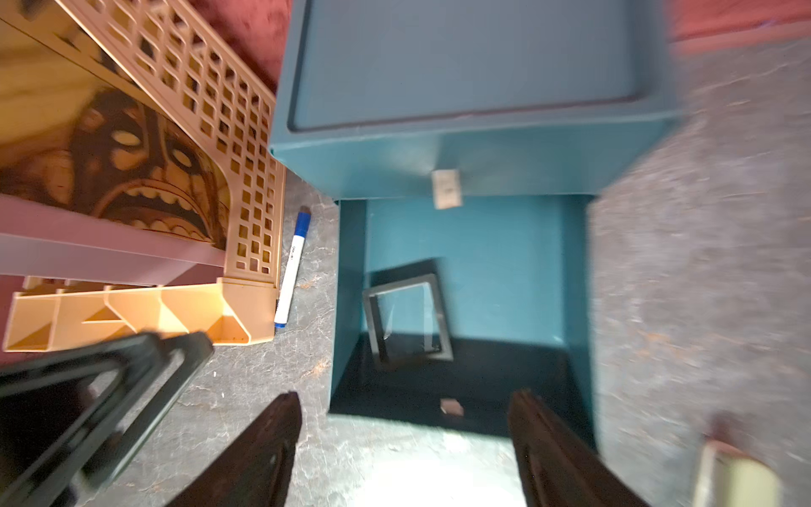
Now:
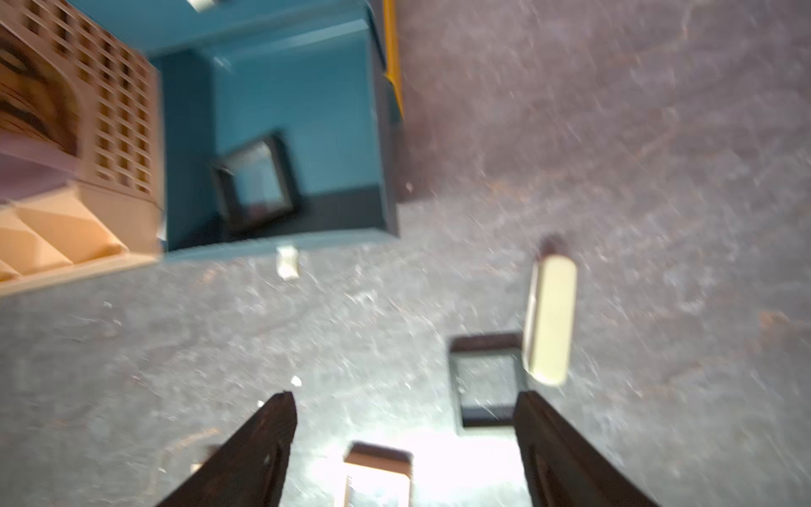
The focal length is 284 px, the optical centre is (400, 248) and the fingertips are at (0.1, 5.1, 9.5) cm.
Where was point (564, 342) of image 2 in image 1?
out of view
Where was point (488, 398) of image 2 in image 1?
out of view
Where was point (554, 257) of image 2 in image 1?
[746, 461]
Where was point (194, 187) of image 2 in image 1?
[348, 311]
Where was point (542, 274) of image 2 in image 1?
[730, 478]
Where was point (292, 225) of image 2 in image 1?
[445, 370]
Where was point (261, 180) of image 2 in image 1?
[411, 311]
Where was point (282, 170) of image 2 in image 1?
[440, 308]
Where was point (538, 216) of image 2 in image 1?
[708, 385]
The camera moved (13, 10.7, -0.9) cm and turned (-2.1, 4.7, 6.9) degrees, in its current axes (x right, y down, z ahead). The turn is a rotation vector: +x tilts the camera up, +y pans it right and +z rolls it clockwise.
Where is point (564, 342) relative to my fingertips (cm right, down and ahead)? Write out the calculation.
Match in image 1: out of view, so can't triangulate
Estimated depth ≈ 24.0 cm
Right of the camera ≈ 13.9 cm
Down from the camera ≈ 7.4 cm
From the fingertips = (right, down, depth) - fingertips = (13.9, 7.4, 24.0) - (0.1, 5.1, 9.5) = (13.8, 2.3, 14.5) cm
Between the fingers? no
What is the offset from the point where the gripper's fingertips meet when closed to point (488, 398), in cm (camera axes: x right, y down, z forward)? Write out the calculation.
Match in image 1: out of view, so can't triangulate
Estimated depth ≈ 28.2 cm
Right of the camera ≈ 8.8 cm
Down from the camera ≈ 13.9 cm
From the fingertips = (right, down, depth) - fingertips = (8.8, 13.9, 28.2) - (0.1, 5.1, 9.5) = (8.7, 8.8, 18.7) cm
Between the fingers? no
